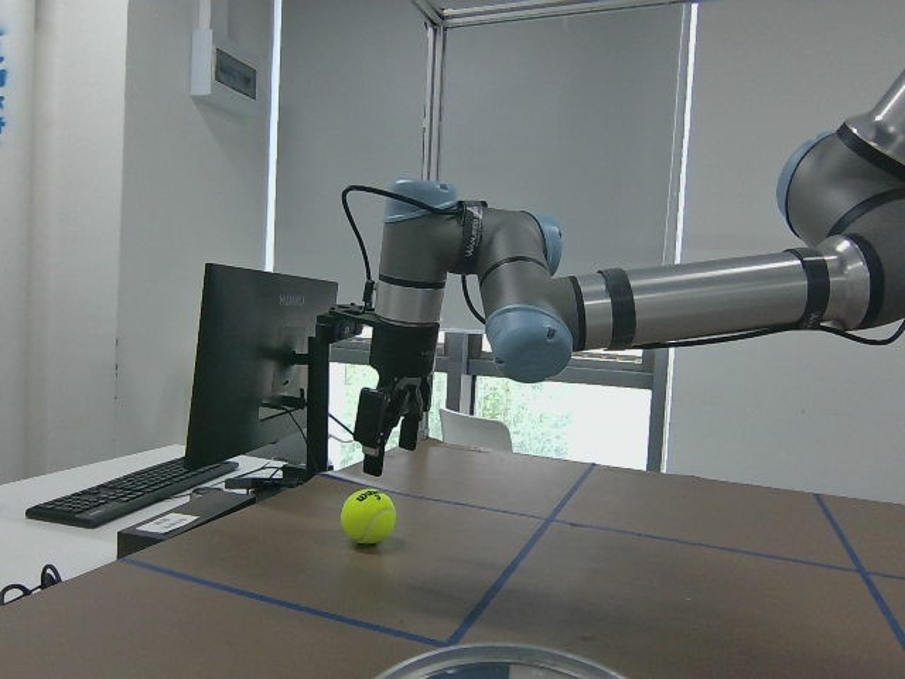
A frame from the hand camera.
- For a two-finger grasp, how wide is the yellow tennis ball @ (369, 509)? I need it in metres. Roughly is fine. Leave out the unit.
= 0.07
